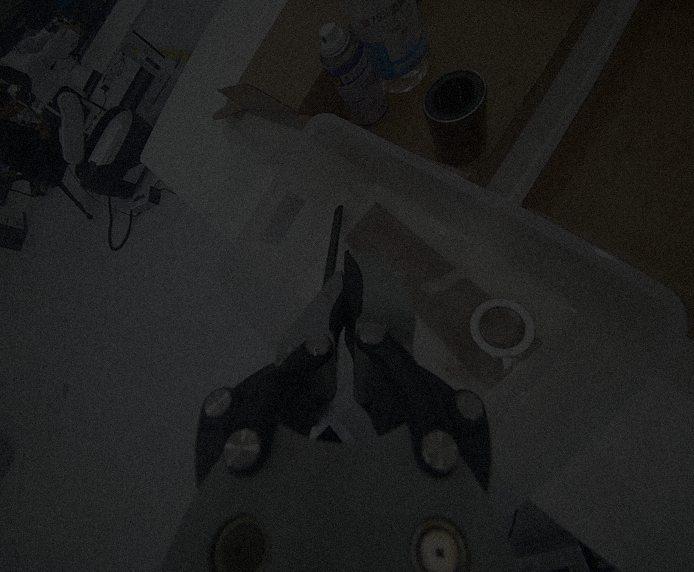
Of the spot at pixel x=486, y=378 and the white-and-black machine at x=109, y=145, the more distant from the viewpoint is the white-and-black machine at x=109, y=145.
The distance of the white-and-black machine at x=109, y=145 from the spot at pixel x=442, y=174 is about 2674 millimetres.
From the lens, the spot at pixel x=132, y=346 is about 1762 millimetres away.
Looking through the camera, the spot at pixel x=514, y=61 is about 254 millimetres away.
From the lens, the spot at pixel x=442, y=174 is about 179 millimetres away.
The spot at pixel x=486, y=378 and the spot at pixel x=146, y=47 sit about 3414 millimetres from each other.
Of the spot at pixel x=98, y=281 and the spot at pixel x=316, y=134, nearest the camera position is the spot at pixel x=316, y=134.
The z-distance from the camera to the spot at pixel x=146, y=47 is 2100 millimetres.
